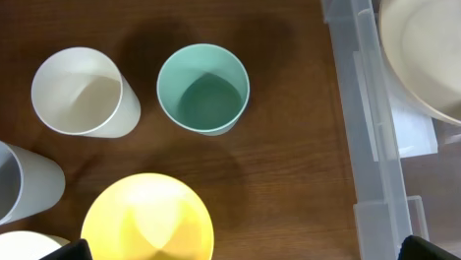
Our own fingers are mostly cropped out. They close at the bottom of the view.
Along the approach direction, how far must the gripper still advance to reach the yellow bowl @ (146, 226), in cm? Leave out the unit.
18.8

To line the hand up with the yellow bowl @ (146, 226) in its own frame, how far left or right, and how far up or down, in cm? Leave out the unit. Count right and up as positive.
[-10.7, -15.1]

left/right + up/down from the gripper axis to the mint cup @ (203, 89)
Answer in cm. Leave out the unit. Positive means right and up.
[-5.0, -2.9]

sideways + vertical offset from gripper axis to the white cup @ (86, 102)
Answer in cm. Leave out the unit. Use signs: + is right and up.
[-17.1, -3.7]

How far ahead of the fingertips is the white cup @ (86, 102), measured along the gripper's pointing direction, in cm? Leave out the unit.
24.5

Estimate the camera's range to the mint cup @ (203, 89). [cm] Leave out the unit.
35.1

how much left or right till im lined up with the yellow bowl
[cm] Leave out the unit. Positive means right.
-10.7

